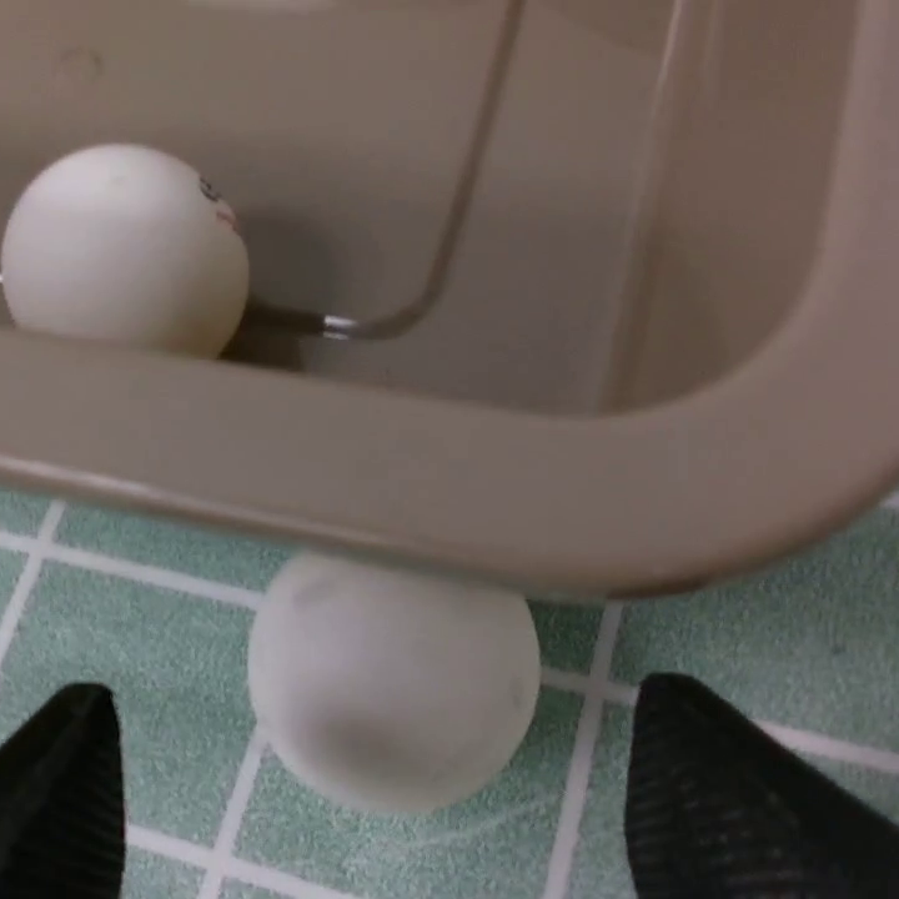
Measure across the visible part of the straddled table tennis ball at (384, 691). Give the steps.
True span ≈ 3.7 cm
Edge pixels: (248, 665), (530, 719)
Span in pixels = √((530 − 248)² + (719 − 665)²) = 287 px
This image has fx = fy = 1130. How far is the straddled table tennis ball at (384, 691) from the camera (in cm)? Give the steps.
Distance from the camera = focal length × true span ÷ span in pixels = 1130 × 3.7 ÷ 287 = 14.6 cm
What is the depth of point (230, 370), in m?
0.096
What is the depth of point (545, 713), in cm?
16.9
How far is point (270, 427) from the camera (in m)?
0.093
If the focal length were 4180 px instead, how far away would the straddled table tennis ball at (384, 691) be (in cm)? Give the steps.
Distance from the camera = focal length × true span ÷ span in pixels = 4180 × 3.7 ÷ 287 = 53.9 cm
